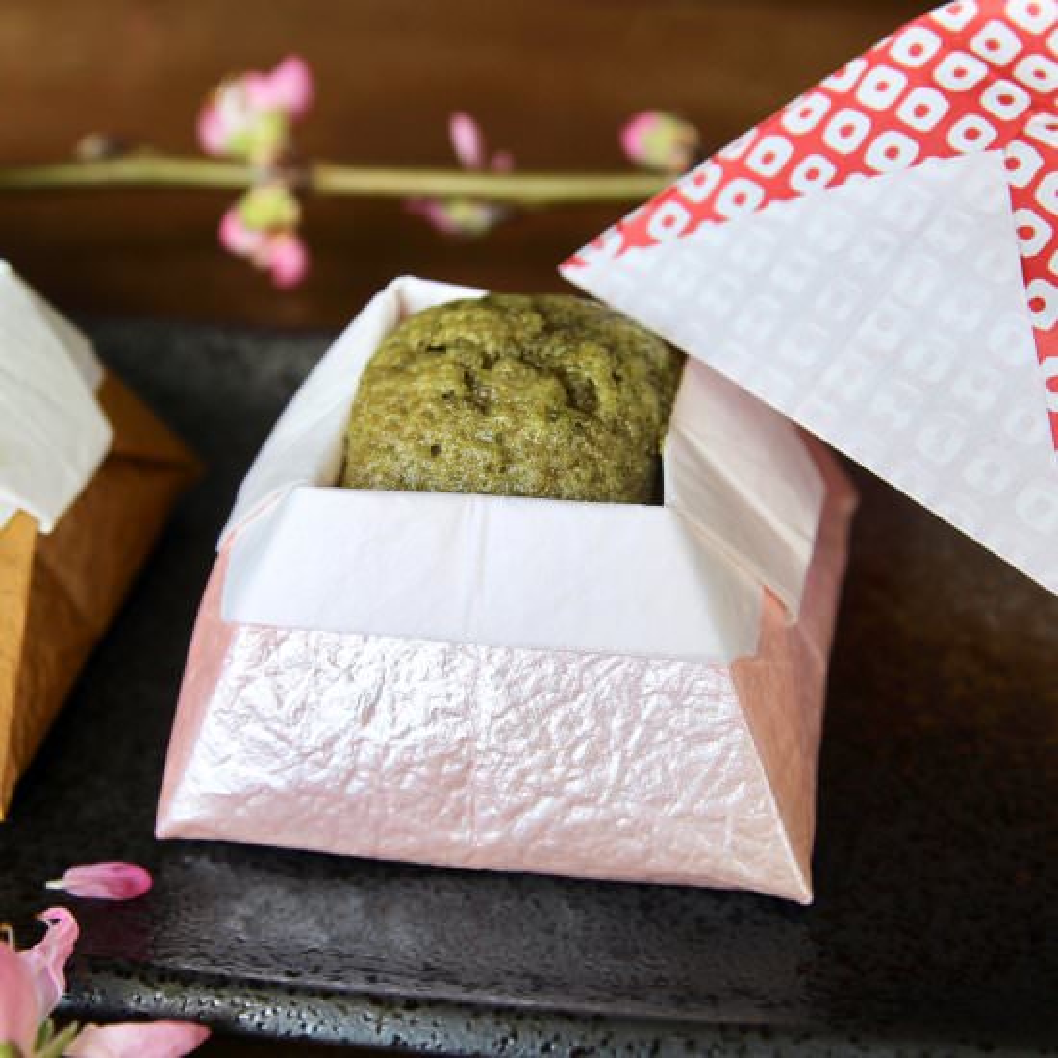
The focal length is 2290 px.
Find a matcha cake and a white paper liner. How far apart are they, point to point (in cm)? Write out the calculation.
Matcha cake: pixel (514, 403), depth ~ 27.1 cm
White paper liner: pixel (524, 543), depth ~ 26.0 cm
Difference in the image plane ~ 1.7 cm
Depth difference = 27.1 - 26.0 = 1.1 cm
Total distance = sqrt(difference in the image plane**2 + depth difference**2) = sqrt(1.7**2 + 1.1**2) = 2.0 cm
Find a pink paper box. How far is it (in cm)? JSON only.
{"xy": [504, 726], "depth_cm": 26.3}
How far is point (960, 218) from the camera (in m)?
0.266
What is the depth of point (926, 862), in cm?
27.5
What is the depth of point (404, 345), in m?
0.282
